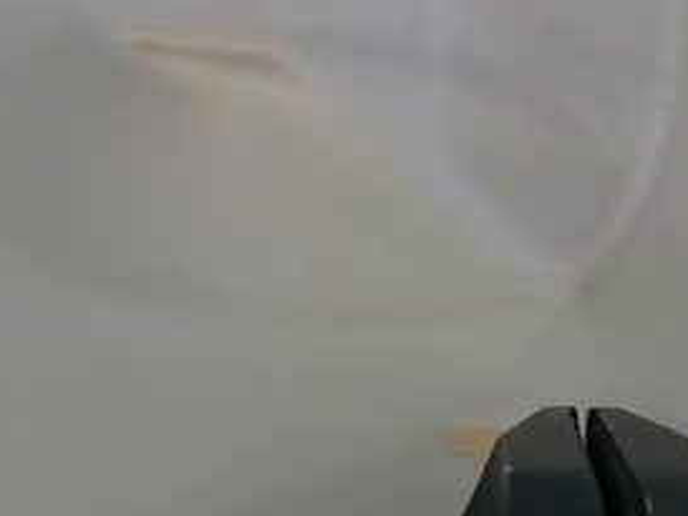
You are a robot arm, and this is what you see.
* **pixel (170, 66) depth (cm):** 15.8
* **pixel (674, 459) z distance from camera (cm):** 7.5
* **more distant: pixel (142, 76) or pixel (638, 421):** pixel (142, 76)
